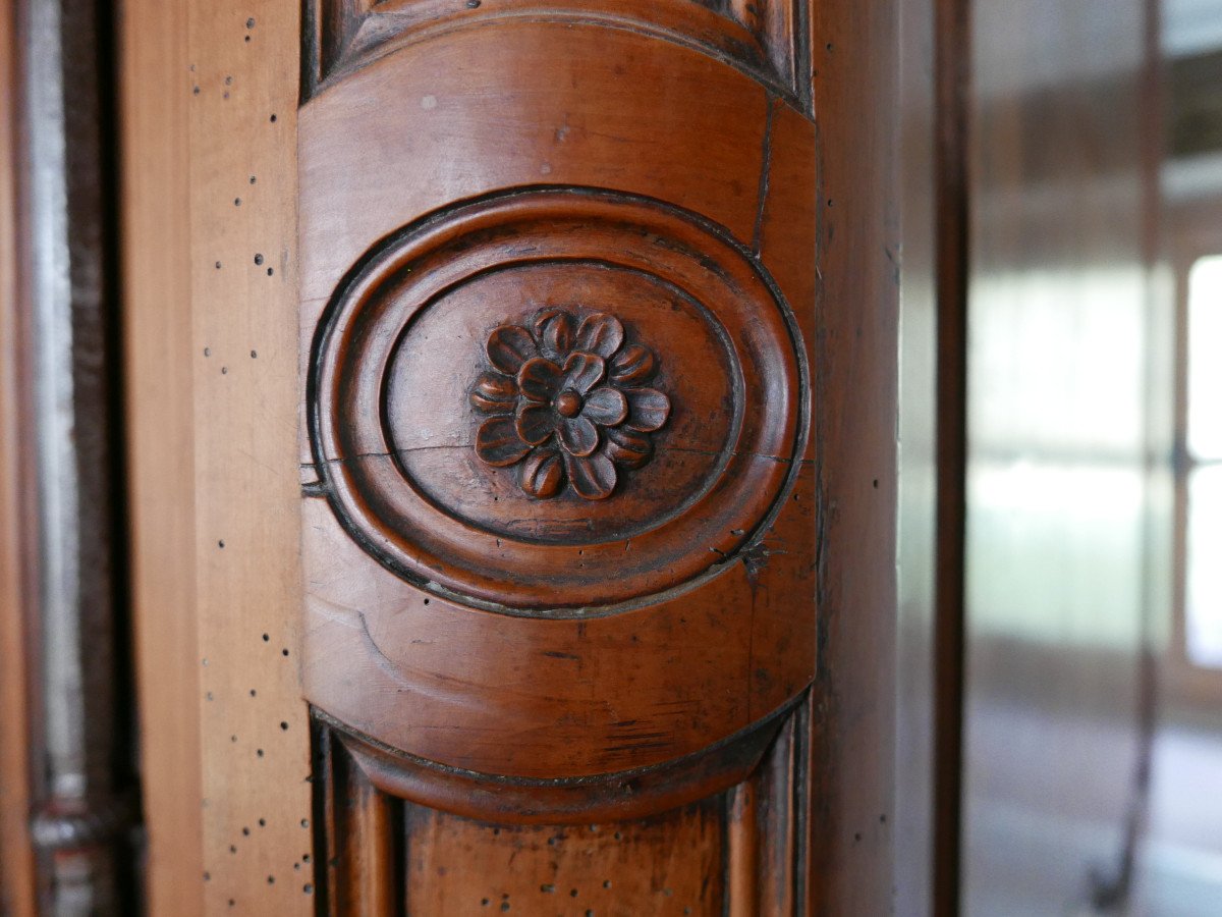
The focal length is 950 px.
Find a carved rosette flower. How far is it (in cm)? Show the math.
Pixel: (568, 403)
Opposite edges: (488, 372), (652, 442)
Span in the image = sqrt((652 - 488)**2 + (442 - 372)**2) = 178 px
Actual span ~ 3.6 cm
Depth = focal length * actual span / span in the image = 950 * 3.6 / 178 = 19.2 cm
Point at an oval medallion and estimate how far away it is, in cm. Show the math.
Pixel: (557, 401)
Opposite edges: (312, 412), (807, 390)
Span in the image = sqrt((807 - 312)**2 + (412 - 390)**2) = 495 px
Actual span ~ 10.0 cm
Depth = focal length * actual span / span in the image = 950 * 10.0 / 495 = 19.2 cm
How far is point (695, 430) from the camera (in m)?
0.196
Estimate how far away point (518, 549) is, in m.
0.192
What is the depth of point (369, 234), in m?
0.189
